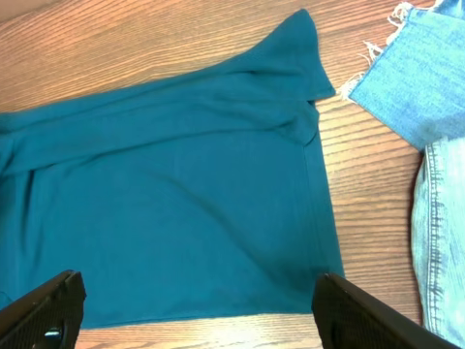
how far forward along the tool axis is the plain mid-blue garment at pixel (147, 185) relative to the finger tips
Approx. 32.7 centimetres.
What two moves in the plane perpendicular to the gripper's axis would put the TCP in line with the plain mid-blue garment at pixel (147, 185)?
Left: 7.3 centimetres / down: 13.1 centimetres.
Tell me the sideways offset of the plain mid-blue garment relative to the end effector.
Left: 7.3 centimetres.
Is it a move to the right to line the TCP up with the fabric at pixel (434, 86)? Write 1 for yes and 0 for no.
1
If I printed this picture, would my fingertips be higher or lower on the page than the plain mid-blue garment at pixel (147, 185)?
Lower.
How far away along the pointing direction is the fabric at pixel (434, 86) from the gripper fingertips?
Approx. 28.8 centimetres.
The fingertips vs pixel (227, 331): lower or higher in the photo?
Higher.
